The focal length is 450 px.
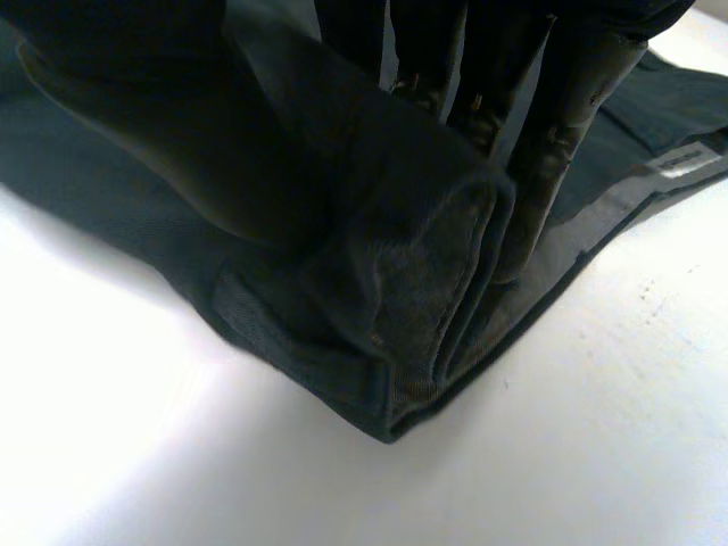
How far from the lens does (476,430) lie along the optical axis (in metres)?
0.127

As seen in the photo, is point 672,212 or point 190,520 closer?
point 190,520

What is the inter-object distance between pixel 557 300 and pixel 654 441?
0.053m

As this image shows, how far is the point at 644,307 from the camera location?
0.169 meters

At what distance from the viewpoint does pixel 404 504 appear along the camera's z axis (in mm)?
112

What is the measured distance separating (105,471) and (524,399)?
0.380 feet

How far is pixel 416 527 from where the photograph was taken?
0.359 ft

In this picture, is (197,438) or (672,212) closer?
(197,438)

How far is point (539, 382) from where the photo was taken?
141 mm

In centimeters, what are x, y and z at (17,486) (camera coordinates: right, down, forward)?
(-8.0, 5.1, 10.4)

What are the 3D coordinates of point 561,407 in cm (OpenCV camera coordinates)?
(6.2, 4.2, 13.6)

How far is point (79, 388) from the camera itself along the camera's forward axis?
11.8 centimetres

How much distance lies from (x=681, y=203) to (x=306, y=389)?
0.210 m

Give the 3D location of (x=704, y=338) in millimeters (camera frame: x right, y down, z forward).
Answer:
(129, 26, 166)

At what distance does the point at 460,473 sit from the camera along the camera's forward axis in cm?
11.9

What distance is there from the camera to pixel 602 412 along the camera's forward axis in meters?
0.138

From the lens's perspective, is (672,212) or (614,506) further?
(672,212)

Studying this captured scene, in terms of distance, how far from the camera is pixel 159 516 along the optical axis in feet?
0.341

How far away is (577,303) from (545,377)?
3.8 cm

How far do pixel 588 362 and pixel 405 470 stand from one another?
0.245ft

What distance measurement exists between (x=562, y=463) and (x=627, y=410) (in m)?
0.032
